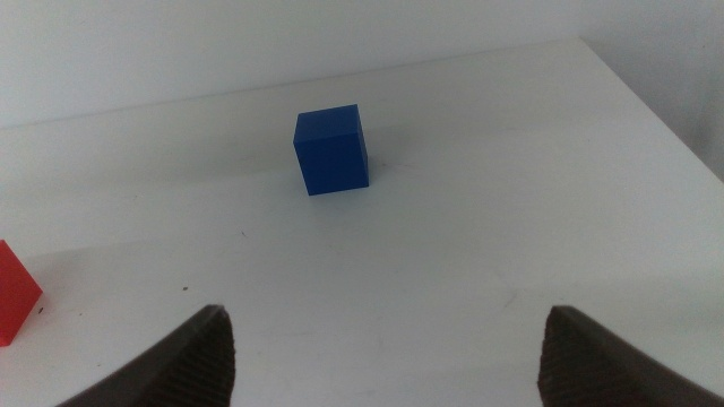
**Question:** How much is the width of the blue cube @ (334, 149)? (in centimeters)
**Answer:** 5.4

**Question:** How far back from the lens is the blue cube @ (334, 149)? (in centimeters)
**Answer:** 39.9

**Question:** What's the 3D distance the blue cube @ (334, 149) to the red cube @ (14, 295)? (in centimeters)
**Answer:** 24.4

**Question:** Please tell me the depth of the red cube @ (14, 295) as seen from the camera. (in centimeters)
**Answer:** 34.9

